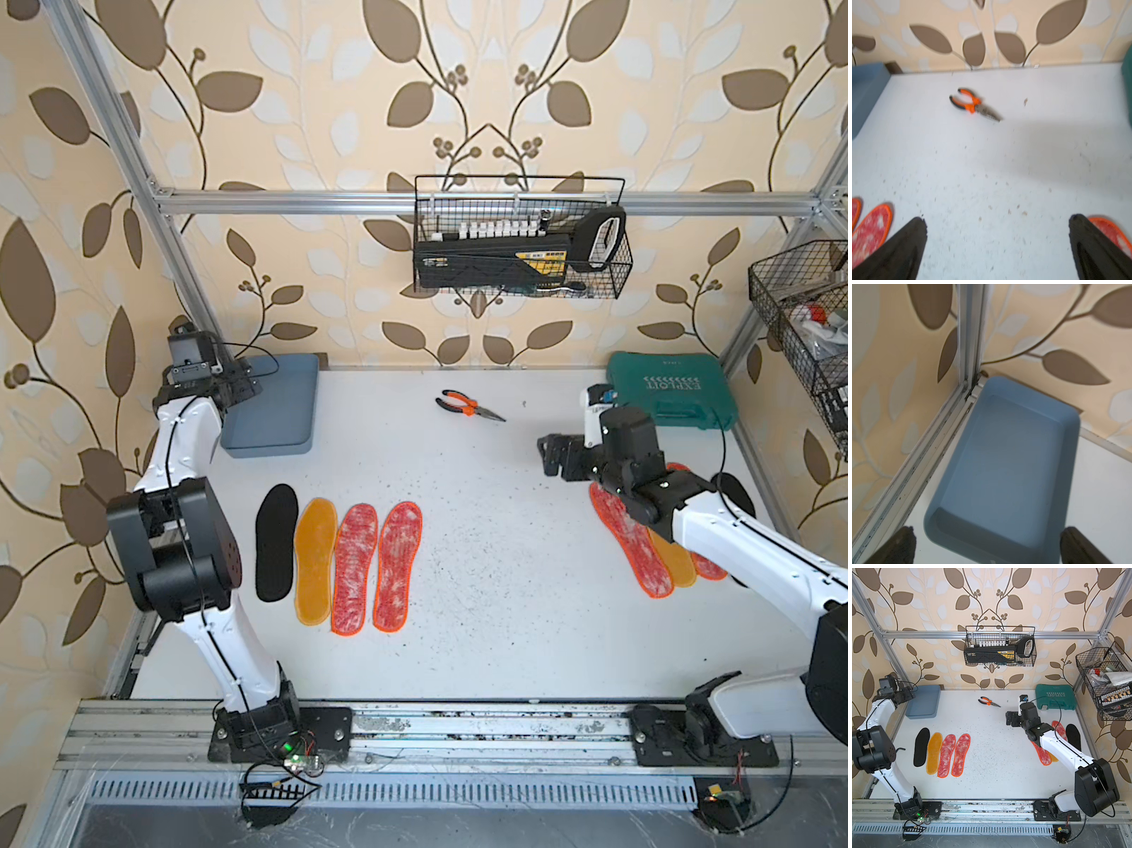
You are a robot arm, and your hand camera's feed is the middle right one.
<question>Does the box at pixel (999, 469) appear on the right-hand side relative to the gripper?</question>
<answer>Yep</answer>
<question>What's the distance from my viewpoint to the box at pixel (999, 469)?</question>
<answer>31.5 cm</answer>
